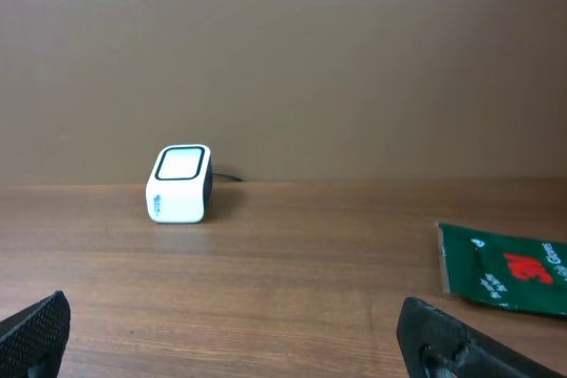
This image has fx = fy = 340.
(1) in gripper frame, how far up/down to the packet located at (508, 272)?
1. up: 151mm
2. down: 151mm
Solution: 2
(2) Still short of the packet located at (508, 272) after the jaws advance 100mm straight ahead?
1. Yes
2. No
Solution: 1
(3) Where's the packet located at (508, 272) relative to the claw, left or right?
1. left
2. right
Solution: 2
